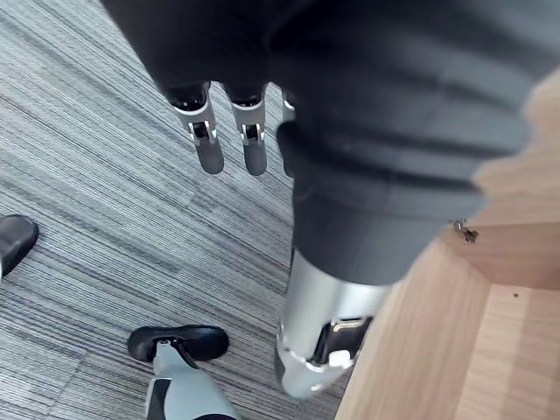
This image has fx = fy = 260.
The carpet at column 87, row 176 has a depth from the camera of 506 mm.
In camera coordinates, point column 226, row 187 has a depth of 620 mm.
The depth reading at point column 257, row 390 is 611 mm.
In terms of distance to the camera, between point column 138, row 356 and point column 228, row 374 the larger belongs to point column 228, row 374.
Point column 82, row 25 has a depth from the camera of 523 mm.
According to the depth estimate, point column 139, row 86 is 559 mm from the camera.
